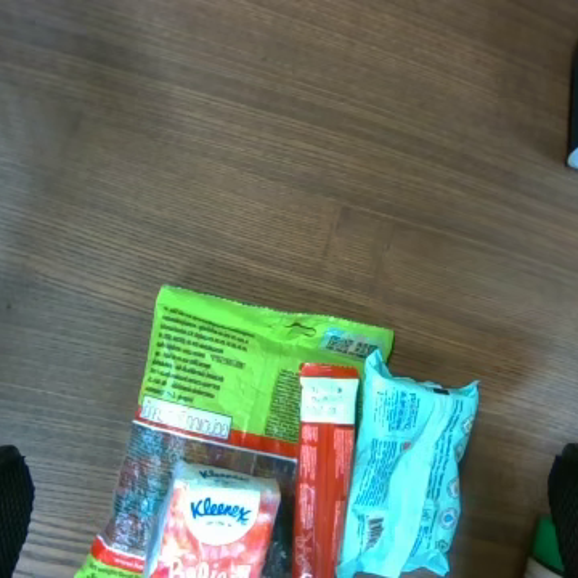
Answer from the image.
Which word wrongly describes where the green packet at (230,347) is relative to the red packet at (329,382), left or right?

right

If a box is put right beside the green packet at (230,347) on its left-hand side in the picture, is it horizontally closer to the red packet at (329,382) than the green packet at (230,347) is?

no

